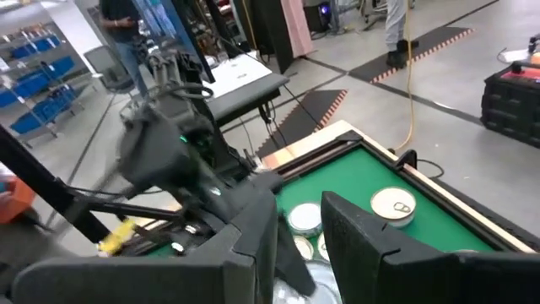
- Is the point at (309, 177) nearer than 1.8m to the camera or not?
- yep
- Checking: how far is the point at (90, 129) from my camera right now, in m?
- roughly 4.528m
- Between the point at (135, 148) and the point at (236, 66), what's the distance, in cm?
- roughly 112.7cm
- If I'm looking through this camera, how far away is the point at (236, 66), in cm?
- roughly 131.3cm
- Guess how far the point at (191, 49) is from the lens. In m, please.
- roughly 0.872m
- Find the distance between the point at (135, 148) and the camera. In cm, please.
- roughly 26.6cm
